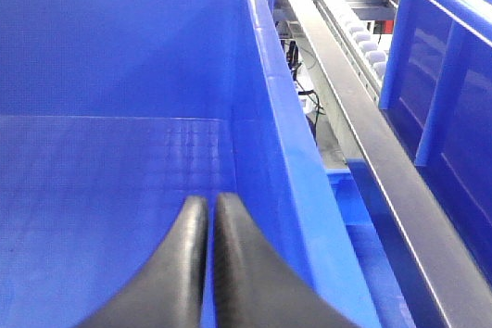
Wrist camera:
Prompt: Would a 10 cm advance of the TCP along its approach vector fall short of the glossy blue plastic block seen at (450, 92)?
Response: Yes.

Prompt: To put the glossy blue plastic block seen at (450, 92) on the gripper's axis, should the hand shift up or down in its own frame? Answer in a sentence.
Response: In the gripper's frame, the vertical direction toward the glossy blue plastic block seen at (450, 92) is down.

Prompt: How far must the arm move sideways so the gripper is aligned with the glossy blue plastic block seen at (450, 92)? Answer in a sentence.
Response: Seen from the wrist camera, the glossy blue plastic block seen at (450, 92) is offset from the fingertips by 19.7 cm to the right.

